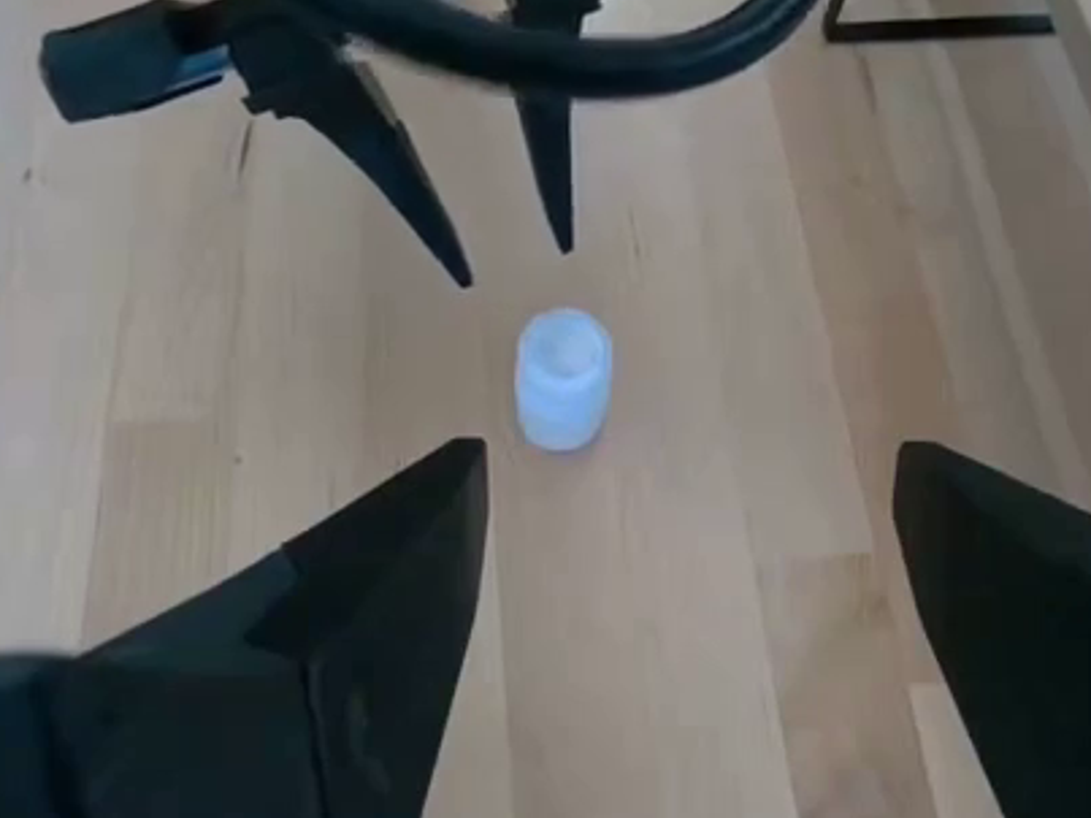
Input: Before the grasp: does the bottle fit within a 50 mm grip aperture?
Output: Yes.
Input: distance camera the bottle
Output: 284 mm.
